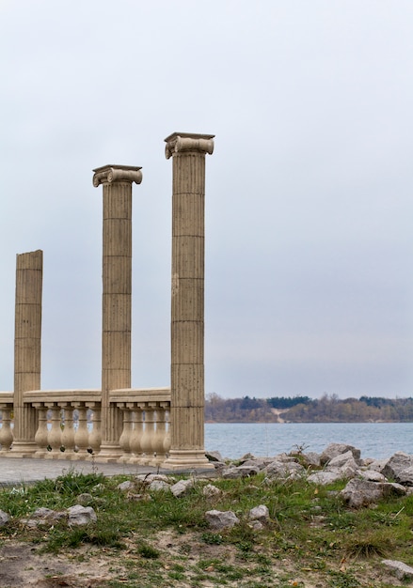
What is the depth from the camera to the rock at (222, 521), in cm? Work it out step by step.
Opposite edges: (205, 519), (239, 519)
Actual size across the view ≈ 33.8 cm
Size in the image = 239 - 205 = 34 px
Focal length ≈ 1060 px
Depth = focal length * actual size / size in the image = 1060 * 33.8 / 34 = 1053.8 cm
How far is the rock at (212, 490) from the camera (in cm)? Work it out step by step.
Opposite edges: (202, 490), (220, 490)
Actual size across the view ≈ 20.9 cm
Size in the image = 220 - 202 = 18 px
Depth = focal length * actual size / size in the image = 1060 * 20.9 / 18 = 1230.8 cm
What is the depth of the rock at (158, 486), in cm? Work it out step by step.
Opposite edges: (149, 485), (169, 486)
Actual size across the view ≈ 24.1 cm
Size in the image = sqrt((169 - 149)^2 + (486 - 485)^2) = 20 px
Depth = focal length * actual size / size in the image = 1060 * 24.1 / 20 = 1277.3 cm
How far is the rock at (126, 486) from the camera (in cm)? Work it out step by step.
Opposite edges: (117, 488), (133, 484)
Actual size across the view ≈ 19.5 cm
Size in the image = sqrt((133 - 117)^2 + (488 - 484)^2) = 16 px
Depth = focal length * actual size / size in the image = 1060 * 19.5 / 16 = 1291.9 cm
